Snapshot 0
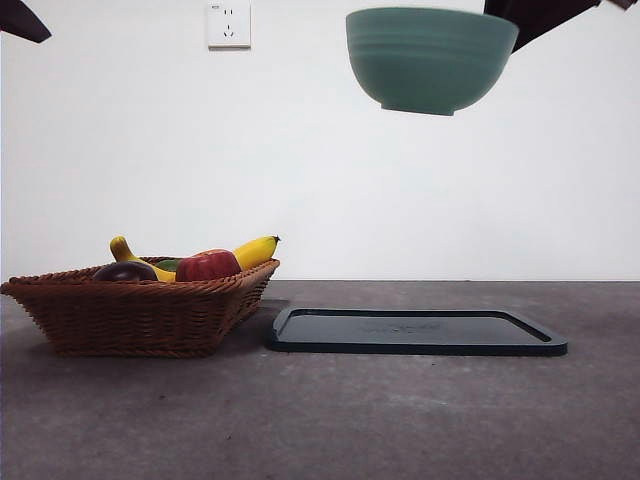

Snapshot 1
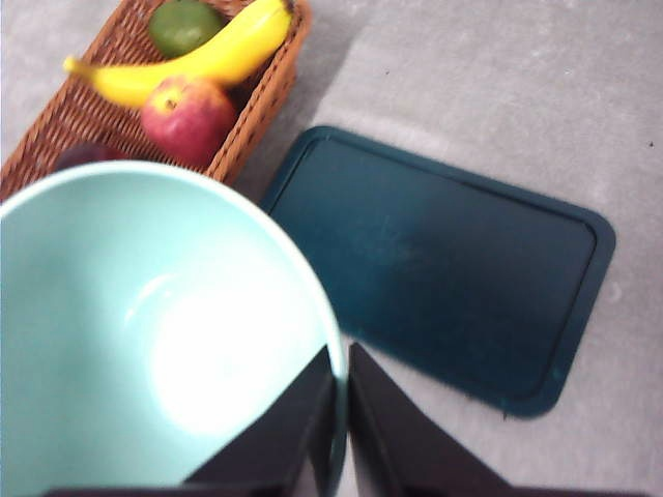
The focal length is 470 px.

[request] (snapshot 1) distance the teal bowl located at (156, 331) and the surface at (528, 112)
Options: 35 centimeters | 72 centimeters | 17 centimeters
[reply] 35 centimeters
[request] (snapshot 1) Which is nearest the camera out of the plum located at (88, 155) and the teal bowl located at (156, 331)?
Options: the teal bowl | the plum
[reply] the teal bowl
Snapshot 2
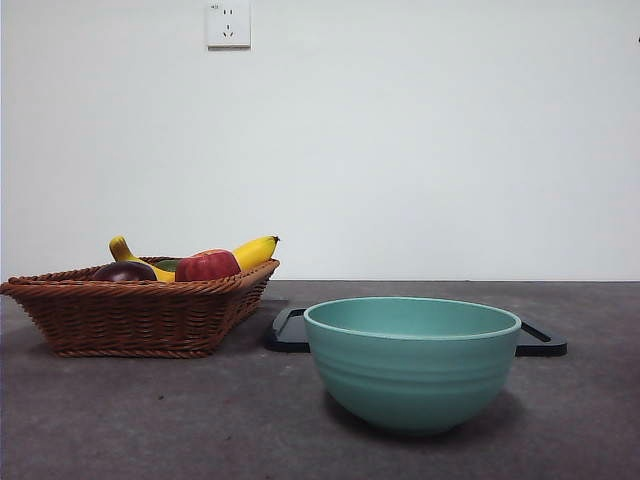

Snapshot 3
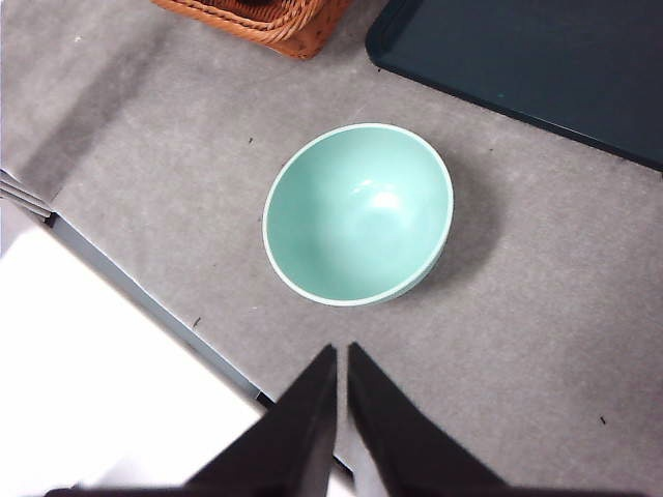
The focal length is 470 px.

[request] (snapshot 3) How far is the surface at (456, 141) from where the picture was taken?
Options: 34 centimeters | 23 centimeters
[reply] 34 centimeters
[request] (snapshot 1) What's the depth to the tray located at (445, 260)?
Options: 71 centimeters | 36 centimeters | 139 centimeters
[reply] 36 centimeters
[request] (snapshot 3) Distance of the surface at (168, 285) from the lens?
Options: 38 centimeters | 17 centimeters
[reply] 38 centimeters
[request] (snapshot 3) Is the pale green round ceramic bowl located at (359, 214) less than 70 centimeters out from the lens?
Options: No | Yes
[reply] Yes
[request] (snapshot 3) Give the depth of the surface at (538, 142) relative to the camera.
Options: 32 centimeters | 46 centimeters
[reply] 32 centimeters
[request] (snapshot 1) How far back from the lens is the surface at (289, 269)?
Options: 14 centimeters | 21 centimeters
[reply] 14 centimeters
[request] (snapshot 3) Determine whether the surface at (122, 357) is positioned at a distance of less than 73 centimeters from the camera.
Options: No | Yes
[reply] Yes
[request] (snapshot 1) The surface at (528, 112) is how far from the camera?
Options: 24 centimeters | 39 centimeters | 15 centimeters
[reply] 39 centimeters
